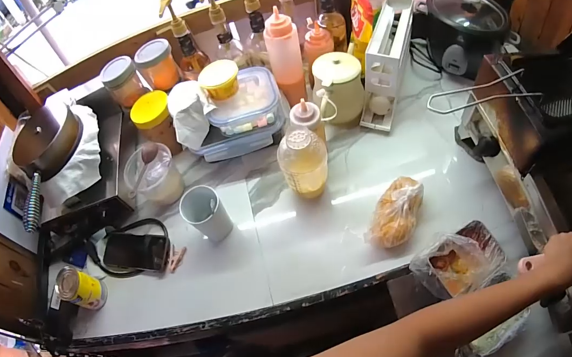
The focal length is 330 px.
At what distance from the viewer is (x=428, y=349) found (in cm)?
30.7

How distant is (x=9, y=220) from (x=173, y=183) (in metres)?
0.456

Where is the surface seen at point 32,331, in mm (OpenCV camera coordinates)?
(-595, 358, 549)

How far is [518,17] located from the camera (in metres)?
0.751

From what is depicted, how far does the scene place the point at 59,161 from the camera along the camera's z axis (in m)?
0.569

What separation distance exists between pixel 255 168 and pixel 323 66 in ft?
0.882

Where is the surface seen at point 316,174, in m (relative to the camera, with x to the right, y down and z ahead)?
(0.055, -0.007, 0.595)

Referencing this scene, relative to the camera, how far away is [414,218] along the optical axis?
1.893ft

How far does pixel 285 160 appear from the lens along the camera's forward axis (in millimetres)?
571

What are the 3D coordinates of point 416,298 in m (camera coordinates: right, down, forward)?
(0.237, 0.218, 0.546)

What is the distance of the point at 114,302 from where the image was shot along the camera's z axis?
2.018ft

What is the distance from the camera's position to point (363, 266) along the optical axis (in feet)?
1.930

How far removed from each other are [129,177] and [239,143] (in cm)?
25.3

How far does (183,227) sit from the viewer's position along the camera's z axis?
68.5 centimetres

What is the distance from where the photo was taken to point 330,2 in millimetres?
690

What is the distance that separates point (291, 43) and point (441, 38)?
383 millimetres

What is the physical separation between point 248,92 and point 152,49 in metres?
0.250
